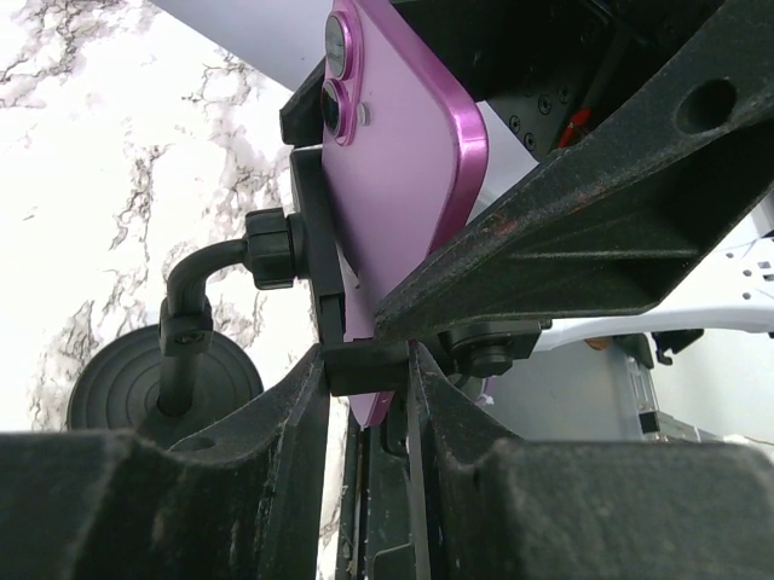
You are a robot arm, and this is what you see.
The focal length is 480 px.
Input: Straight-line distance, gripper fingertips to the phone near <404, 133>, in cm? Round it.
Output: 7 cm.
